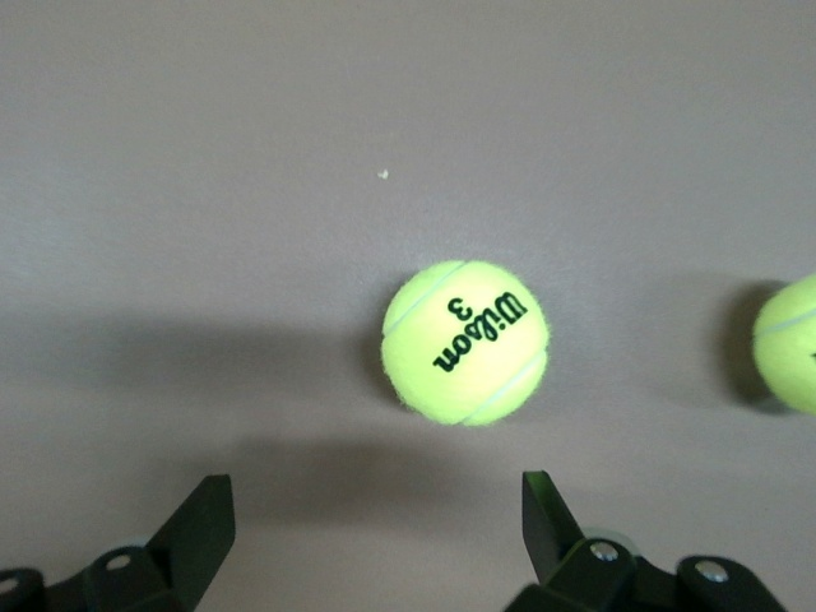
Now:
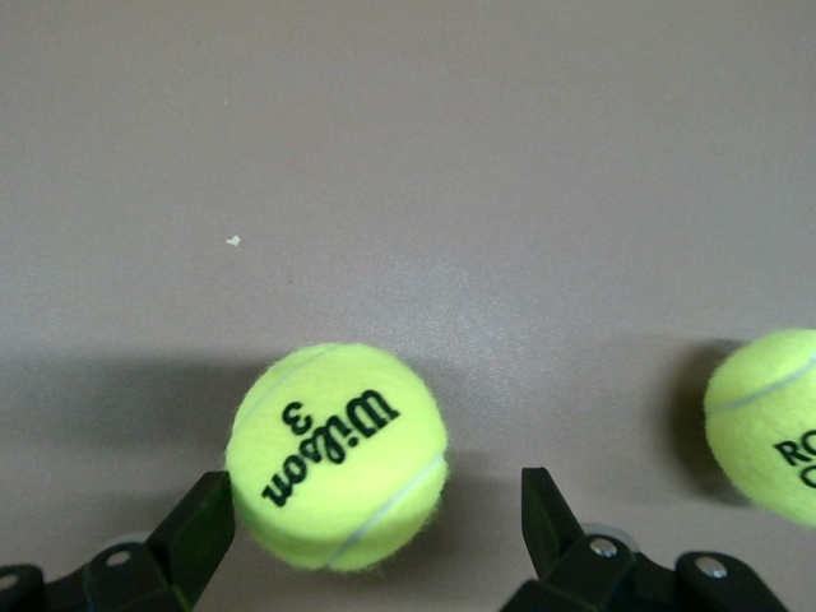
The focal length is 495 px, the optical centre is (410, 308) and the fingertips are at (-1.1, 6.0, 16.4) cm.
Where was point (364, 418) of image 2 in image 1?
[507, 311]
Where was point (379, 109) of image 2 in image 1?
[502, 69]
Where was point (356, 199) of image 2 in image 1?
[481, 145]
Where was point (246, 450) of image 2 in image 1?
[417, 333]
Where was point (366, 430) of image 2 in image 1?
[509, 319]
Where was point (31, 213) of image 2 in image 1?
[224, 144]
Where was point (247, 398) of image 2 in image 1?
[398, 300]
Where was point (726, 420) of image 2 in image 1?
[774, 336]
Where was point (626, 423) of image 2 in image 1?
[686, 341]
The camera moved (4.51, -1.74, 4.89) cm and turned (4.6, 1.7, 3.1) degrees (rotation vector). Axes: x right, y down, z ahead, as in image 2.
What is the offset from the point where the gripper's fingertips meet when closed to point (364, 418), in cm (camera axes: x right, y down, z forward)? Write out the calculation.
Match in image 1: (507, 311)
Lens distortion: small
With the camera's turn undone = (507, 311) rotated by (-4.6, -1.7, -3.1) degrees = (493, 346)
Parallax in x = 493 - 364 = 129 px
Pixels from centre = 493 - 410 = 83 px
Depth = (focal length * move right - pixels from centre * move ahead) / parallax = (495 * 4.51 - 83 * 4.89) / 129 = (2232.45 - 405.87) / 129 = 1826.58 / 129 = 14.2 cm
Right of the camera = (x - centre x) * depth / focal length = (364 - 410) * 14.2 / 495 = -1.3 cm
Down from the camera = (y - centre y) * depth / focal length = (418 - 308) * 14.2 / 495 = 3.2 cm
Offset = (right, down, depth) - fingertips = (-1.3, 3.2, 14.2) - (-1.1, 6.0, 16.4) = (-0.2, -2.8, -2.2) cm
Between the fingers? no
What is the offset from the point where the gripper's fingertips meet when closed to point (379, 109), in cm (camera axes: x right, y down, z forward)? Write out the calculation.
Match in image 1: (502, 69)
Lens distortion: small
With the camera's turn undone = (502, 69) rotated by (-4.6, -1.7, -3.1) degrees = (473, 113)
Parallax in x = 473 - 379 = 94 px
Pixels from centre = 473 - 410 = 63 px
Depth = (focal length * move right - pixels from centre * move ahead) / parallax = (495 * 4.51 - 63 * 4.89) / 94 = (2232.45 - 308.07) / 94 = 1924.38 / 94 = 20.5 cm
Right of the camera = (x - centre x) * depth / focal length = (379 - 410) * 20.5 / 495 = -1.3 cm
Down from the camera = (y - centre y) * depth / focal length = (109 - 308) * 20.5 / 495 = -8.2 cm
Offset = (right, down, depth) - fingertips = (-1.3, -8.2, 20.5) - (-1.1, 6.0, 16.4) = (-0.2, -14.2, 4.1) cm
Between the fingers? no
